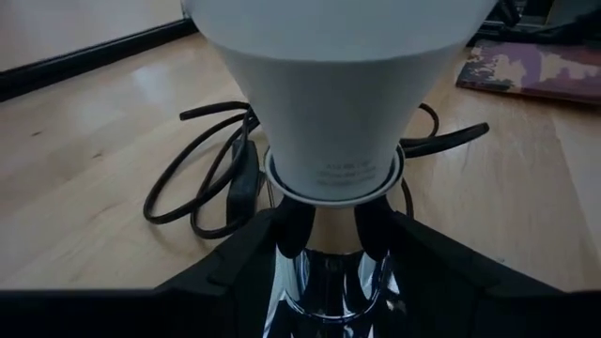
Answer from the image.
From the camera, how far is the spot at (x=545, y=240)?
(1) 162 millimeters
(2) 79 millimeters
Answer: (1) 162 millimeters
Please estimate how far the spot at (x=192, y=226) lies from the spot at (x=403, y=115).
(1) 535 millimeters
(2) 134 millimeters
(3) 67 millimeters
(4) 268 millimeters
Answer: (2) 134 millimeters
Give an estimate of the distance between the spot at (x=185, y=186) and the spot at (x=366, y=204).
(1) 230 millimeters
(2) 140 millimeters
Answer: (2) 140 millimeters
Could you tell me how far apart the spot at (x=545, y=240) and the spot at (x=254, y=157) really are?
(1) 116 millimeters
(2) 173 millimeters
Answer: (2) 173 millimeters
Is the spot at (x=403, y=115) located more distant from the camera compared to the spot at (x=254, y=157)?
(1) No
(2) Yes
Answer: (1) No
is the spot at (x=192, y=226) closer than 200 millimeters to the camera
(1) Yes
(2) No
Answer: (1) Yes
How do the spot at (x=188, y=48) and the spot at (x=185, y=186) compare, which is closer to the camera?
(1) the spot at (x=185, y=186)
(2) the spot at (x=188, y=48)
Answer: (1) the spot at (x=185, y=186)
